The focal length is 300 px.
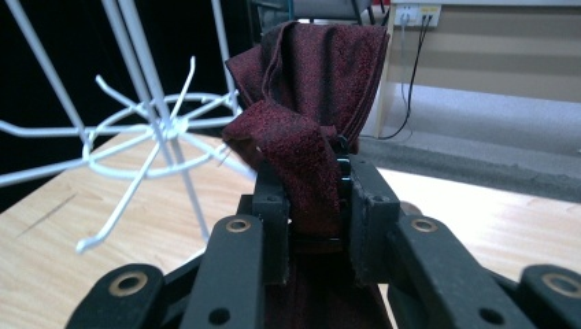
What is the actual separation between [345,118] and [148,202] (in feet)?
1.35

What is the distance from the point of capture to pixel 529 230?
0.35 m

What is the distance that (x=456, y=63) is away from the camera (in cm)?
126.7

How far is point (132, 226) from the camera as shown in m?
0.40

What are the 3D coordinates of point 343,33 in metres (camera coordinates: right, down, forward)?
(0.017, -0.042, 0.096)

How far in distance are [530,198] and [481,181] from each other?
1.15 m

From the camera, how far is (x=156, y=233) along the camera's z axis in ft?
1.27

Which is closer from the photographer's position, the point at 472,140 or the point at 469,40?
the point at 469,40

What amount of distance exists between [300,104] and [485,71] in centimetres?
146.1

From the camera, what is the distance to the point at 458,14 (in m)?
1.15

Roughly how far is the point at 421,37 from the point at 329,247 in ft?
4.54

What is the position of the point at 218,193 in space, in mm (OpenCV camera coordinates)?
(-105, 44, 438)

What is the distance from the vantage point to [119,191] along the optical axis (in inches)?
18.12

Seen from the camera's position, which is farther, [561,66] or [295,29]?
[561,66]

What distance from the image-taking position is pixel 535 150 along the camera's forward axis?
1509 millimetres

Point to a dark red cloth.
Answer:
[308, 130]

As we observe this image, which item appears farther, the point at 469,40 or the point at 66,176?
the point at 469,40

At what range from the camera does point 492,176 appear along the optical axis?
4.598 ft
